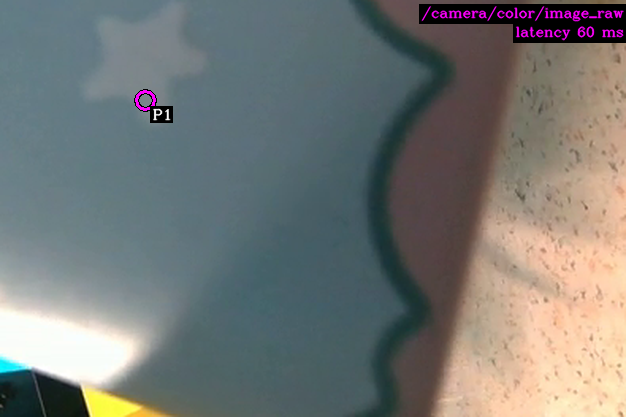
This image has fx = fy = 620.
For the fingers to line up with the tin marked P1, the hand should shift 1.0 centimetres to the left.
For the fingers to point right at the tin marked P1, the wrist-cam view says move up.
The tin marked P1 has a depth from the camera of 4.9 centimetres.
